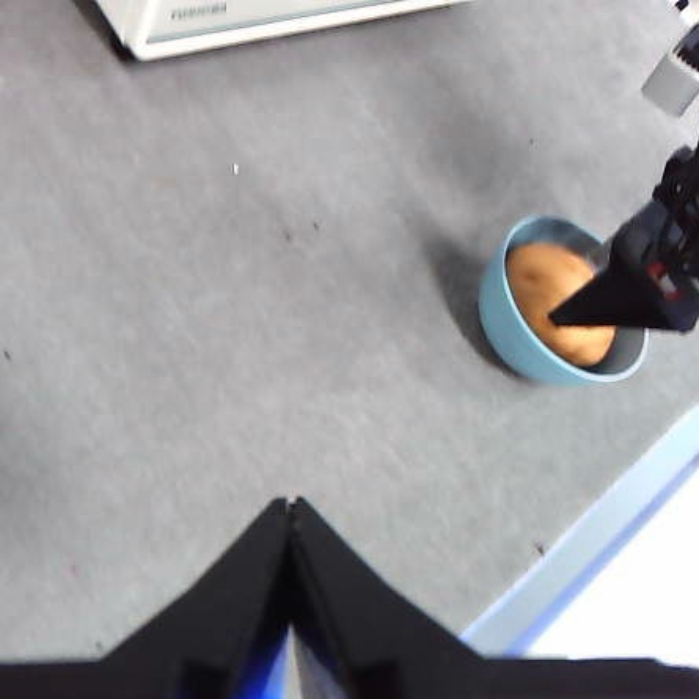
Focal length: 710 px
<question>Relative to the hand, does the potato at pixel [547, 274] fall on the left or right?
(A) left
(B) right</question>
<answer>(B) right</answer>
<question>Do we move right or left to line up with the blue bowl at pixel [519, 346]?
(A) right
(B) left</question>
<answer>(A) right</answer>
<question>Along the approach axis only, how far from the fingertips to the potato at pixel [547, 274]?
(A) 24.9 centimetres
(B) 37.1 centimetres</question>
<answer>(B) 37.1 centimetres</answer>
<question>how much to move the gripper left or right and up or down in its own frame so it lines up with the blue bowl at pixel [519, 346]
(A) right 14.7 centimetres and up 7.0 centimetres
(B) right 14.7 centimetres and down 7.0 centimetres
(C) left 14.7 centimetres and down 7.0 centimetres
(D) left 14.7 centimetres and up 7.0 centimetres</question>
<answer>(B) right 14.7 centimetres and down 7.0 centimetres</answer>
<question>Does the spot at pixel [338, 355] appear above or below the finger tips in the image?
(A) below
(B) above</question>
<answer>(B) above</answer>
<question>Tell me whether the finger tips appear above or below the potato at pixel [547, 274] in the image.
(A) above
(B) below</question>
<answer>(B) below</answer>
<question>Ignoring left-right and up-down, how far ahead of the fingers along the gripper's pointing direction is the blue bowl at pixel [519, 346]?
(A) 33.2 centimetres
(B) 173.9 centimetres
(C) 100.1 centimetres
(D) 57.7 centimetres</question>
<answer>(A) 33.2 centimetres</answer>
